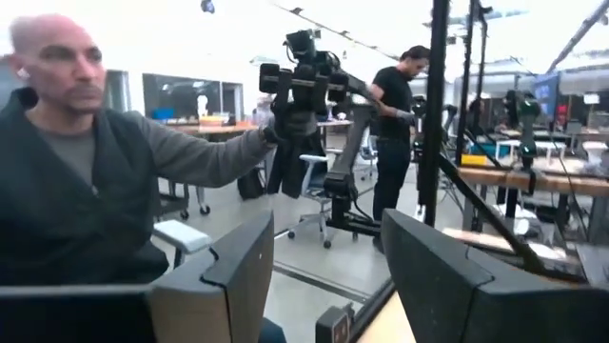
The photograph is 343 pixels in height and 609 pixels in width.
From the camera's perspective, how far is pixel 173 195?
11.327 ft

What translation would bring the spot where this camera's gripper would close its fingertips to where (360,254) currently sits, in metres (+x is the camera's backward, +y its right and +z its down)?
(-2.561, 0.488, 0.720)

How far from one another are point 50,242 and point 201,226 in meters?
2.782

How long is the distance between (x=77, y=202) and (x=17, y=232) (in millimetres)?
93

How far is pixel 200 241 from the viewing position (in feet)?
2.662

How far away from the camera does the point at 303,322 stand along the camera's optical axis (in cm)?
177.7

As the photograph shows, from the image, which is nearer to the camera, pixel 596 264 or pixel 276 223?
pixel 596 264

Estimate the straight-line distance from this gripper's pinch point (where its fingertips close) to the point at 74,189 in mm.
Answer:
635

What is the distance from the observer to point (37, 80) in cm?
53.5

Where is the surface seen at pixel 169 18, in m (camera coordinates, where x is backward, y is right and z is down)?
(-4.567, -1.975, -2.240)

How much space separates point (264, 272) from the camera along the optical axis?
87 millimetres

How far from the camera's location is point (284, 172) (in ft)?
9.768

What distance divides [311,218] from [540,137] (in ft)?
7.004

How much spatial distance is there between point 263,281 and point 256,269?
0.010m

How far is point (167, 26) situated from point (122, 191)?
478.2 cm

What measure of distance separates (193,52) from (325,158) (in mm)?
3241

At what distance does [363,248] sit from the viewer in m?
2.810

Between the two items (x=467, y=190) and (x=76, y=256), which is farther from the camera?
(x=467, y=190)

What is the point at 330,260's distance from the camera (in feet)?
8.403

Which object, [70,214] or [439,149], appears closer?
[70,214]

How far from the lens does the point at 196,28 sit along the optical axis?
4.808 m

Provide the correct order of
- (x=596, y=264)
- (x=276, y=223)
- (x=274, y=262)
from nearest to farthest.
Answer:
(x=596, y=264), (x=274, y=262), (x=276, y=223)

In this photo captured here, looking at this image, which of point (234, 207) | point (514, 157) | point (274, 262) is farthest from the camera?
point (234, 207)

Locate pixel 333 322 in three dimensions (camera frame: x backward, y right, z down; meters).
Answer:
(-0.403, 0.041, 0.201)

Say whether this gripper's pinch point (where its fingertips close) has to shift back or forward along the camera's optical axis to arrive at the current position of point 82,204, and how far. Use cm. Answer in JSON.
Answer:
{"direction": "forward", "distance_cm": 47.1}

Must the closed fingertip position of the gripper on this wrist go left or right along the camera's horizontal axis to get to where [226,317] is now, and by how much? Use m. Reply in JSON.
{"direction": "left", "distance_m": 0.025}

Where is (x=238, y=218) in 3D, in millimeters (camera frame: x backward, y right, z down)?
(-3457, -717, 551)
